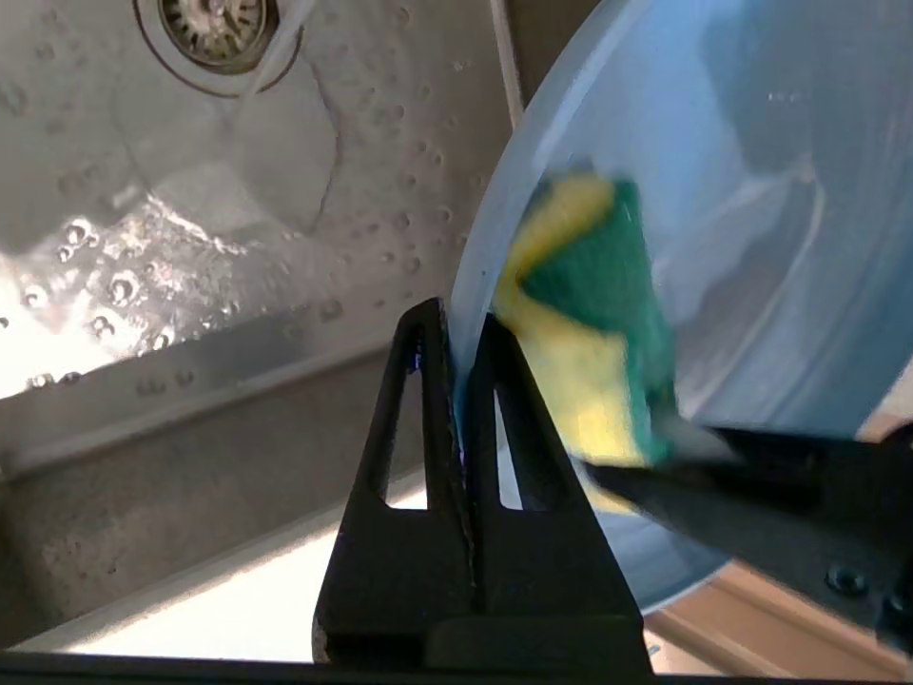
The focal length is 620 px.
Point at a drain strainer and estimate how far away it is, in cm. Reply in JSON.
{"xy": [222, 29], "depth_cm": 41.6}
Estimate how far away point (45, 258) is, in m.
0.381
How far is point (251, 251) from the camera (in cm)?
43.8
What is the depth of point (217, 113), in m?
0.419
